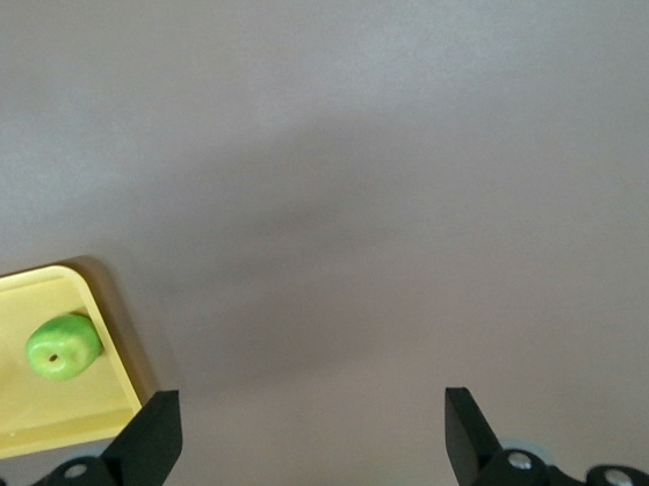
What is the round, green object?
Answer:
An apple
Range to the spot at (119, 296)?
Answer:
The depth is 62.6 centimeters.
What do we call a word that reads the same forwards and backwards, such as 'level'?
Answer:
A word that reads the same both ways is called a palindrome.
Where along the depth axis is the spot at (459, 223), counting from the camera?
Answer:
Depth: 55.5 centimeters.
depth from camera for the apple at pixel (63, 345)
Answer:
The depth is 57.5 centimeters.
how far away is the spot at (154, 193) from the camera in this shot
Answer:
About 57.4 centimeters from the camera.
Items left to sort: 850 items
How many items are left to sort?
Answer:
There are 850 items left to sort.
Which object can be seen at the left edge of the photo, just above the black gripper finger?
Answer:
A yellow tray
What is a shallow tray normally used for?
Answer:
It is normally used for holding or carrying things.
